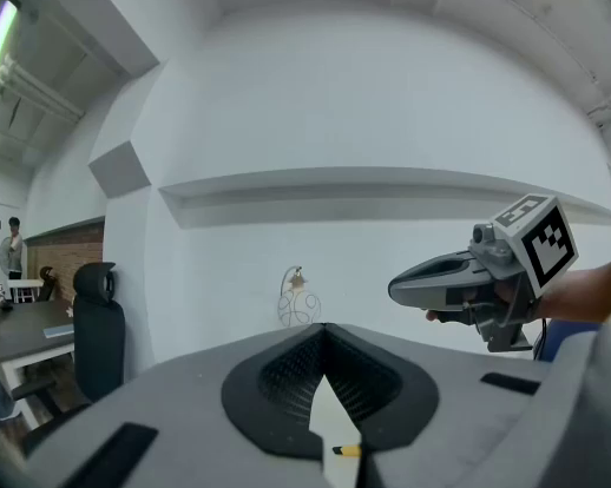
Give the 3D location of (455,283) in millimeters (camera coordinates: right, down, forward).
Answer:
(134, 37, 127)

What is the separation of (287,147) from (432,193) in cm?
60.7

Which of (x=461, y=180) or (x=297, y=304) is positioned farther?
(x=461, y=180)

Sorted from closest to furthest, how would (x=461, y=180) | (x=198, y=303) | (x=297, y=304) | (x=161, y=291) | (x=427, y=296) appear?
(x=427, y=296)
(x=297, y=304)
(x=461, y=180)
(x=161, y=291)
(x=198, y=303)

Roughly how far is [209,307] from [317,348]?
0.809 meters

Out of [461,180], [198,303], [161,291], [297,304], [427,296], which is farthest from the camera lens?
[198,303]

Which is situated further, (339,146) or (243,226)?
(243,226)

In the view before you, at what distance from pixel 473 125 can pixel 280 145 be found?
30.76 inches

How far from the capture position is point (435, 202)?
619 millimetres

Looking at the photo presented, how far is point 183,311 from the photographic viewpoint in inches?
29.88

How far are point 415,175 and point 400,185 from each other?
105 millimetres

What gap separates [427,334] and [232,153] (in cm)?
103.8

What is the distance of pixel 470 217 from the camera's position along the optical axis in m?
0.593

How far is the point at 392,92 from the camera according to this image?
1.654 feet

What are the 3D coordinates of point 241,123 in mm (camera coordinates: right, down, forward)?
(-252, -455, 582)

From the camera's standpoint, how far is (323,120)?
53.4 cm

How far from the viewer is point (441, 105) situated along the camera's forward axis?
47.3cm

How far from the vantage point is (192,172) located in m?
0.598

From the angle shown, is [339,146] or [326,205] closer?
[339,146]

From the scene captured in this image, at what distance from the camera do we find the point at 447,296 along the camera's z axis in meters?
0.132

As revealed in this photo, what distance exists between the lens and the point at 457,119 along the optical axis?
1.518 feet

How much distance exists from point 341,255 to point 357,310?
0.748 feet

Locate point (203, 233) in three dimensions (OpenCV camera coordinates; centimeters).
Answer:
(-45.9, -4.3, 75.2)
